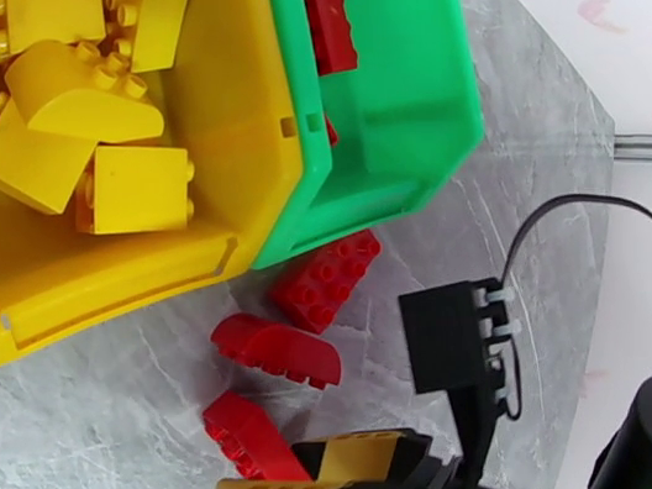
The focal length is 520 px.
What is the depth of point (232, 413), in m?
0.245
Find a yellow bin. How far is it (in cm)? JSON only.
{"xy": [140, 267], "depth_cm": 17.7}
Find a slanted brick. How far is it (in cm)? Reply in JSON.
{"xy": [251, 436], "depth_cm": 24.1}
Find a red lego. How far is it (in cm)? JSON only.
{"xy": [327, 14], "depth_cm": 23.0}
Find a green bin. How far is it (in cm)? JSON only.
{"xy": [399, 106], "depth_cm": 27.2}
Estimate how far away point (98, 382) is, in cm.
21.3
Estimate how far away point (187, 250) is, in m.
0.189
